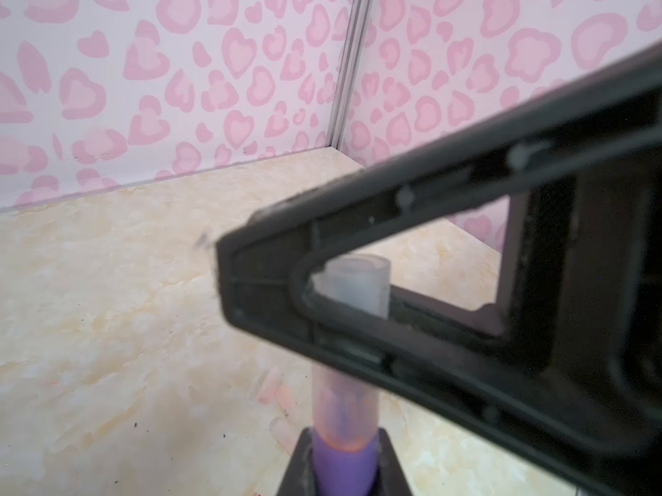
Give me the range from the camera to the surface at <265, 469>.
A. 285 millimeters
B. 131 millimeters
A
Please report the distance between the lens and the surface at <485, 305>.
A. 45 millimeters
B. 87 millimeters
B
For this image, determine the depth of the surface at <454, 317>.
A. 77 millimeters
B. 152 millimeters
A
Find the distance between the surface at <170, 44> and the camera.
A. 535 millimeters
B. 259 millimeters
A
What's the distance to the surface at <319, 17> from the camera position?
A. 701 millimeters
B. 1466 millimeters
A
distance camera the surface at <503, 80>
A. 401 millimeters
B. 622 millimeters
B
